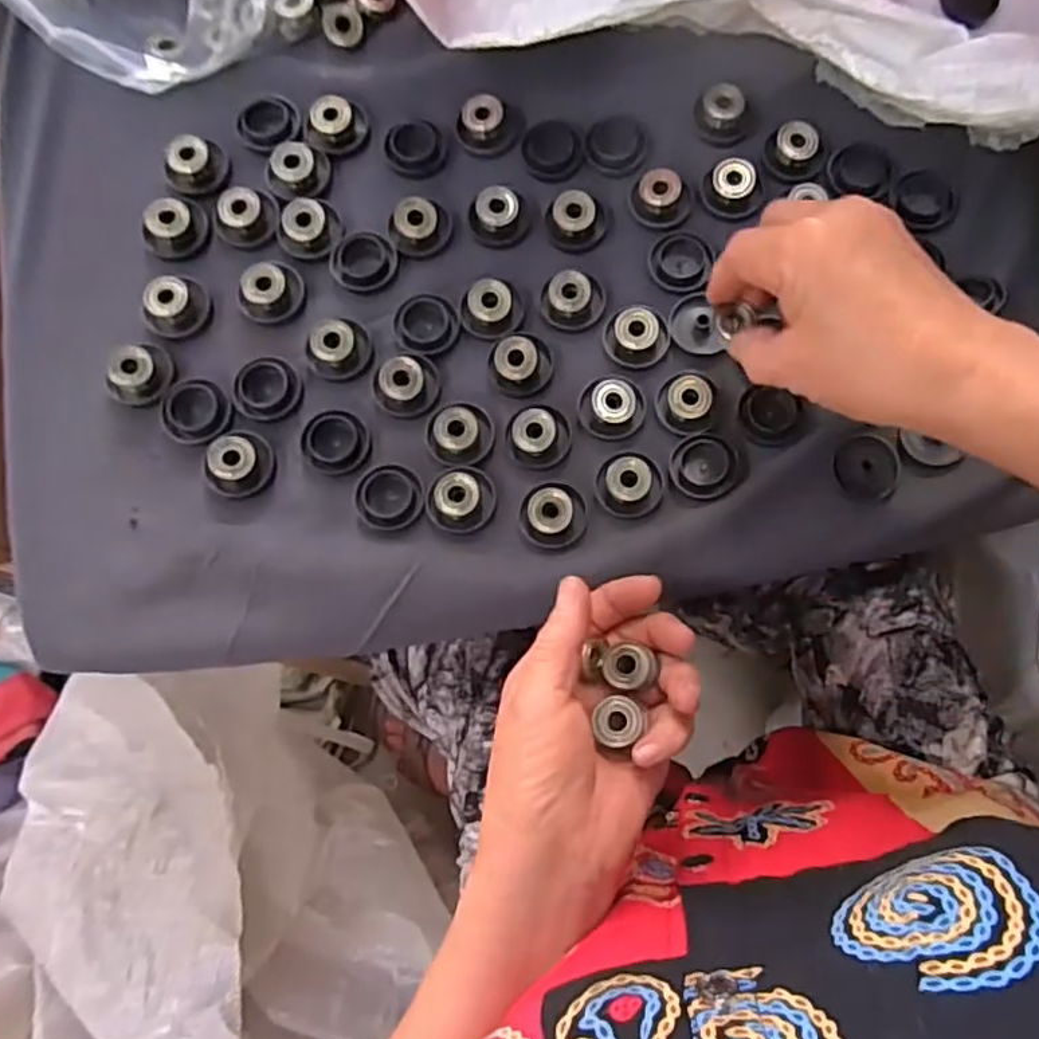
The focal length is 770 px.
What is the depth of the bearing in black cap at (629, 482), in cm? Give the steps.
Opposite edges: (629, 453), (629, 518)
Real size ~ 3.2 cm
Size in the image = 518 - 453 = 65 px
Distance from the camera = focal length * real size / size in the image = 770 * 3.2 / 65 = 37.9 cm
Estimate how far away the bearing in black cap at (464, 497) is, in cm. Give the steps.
Opposite edges: (427, 501), (494, 501)
Real size ~ 3.3 cm
Size in the image = 494 - 427 = 67 px
Distance from the camera = focal length * real size / size in the image = 770 * 3.3 / 67 = 37.9 cm
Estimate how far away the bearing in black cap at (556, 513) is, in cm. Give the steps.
Opposite edges: (552, 484), (552, 549)
Real size ~ 3.2 cm
Size in the image = 549 - 484 = 65 px
Distance from the camera = focal length * real size / size in the image = 770 * 3.2 / 65 = 37.9 cm
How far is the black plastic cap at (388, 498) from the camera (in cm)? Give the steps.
Opposite edges: (354, 498), (422, 498)
Real size ~ 3.3 cm
Size in the image = 422 - 354 = 68 px
Distance from the camera = focal length * real size / size in the image = 770 * 3.3 / 68 = 37.4 cm
